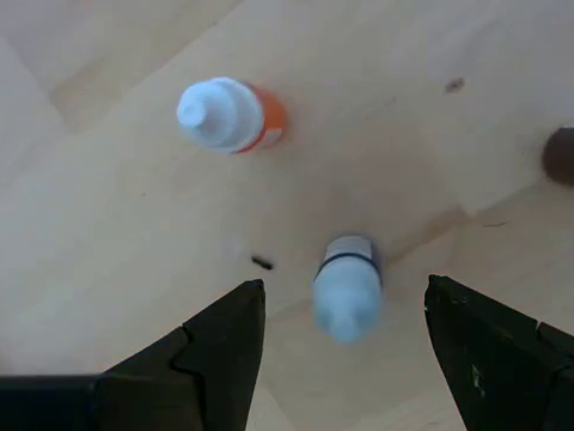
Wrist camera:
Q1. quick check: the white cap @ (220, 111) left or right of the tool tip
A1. Hmm, left.

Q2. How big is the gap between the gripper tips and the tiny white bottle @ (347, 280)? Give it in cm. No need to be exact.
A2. About 2 cm straight-line.

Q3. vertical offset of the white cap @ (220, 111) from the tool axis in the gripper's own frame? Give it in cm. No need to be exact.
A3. Shift 5 cm up to line up.

